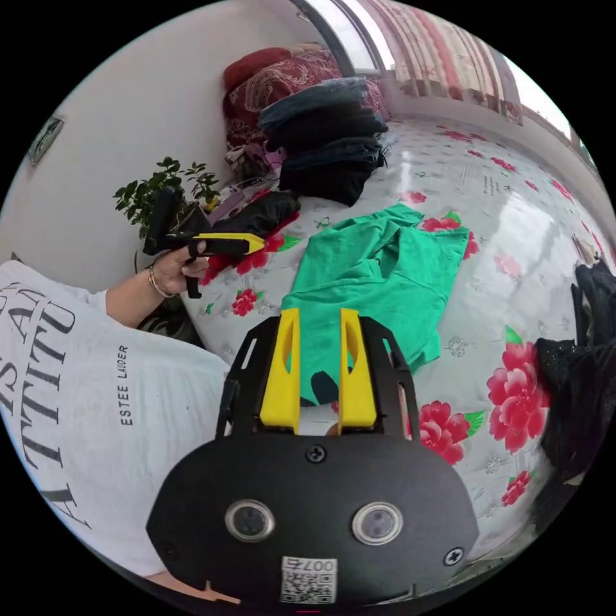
How far is pixel (262, 207) from where the picture was taken in metres? Leave out the unit.
0.509
Work out how far pixel (437, 362) is from the camera's viewpoint. (in metres) Leave out the unit.
0.237
What's the length of the vector from pixel (262, 207) to pixel (252, 398) in metres? Leave out the unit.
0.589
How far is pixel (171, 323) from where the picture was taken in metres? Leave out the unit.
1.040
How far does pixel (441, 407) lie from the point of view of this shot in metres? Leave out the unit.
0.206
Camera-to-pixel (252, 398) range in metres? Leave out the unit.
0.066
Am I right that pixel (463, 340) is closer to the camera than pixel (430, 237), or not? (Y/N)
Y
